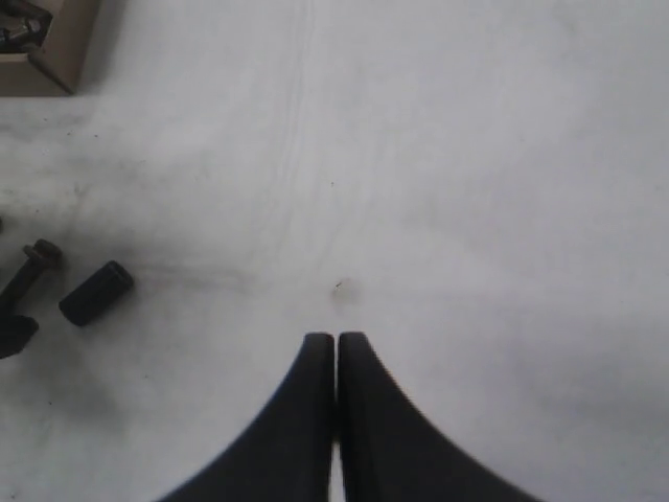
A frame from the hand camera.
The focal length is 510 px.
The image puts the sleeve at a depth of 27.0 cm.
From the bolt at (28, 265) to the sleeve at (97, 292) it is 4.7 cm.
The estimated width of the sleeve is 1.9 cm.
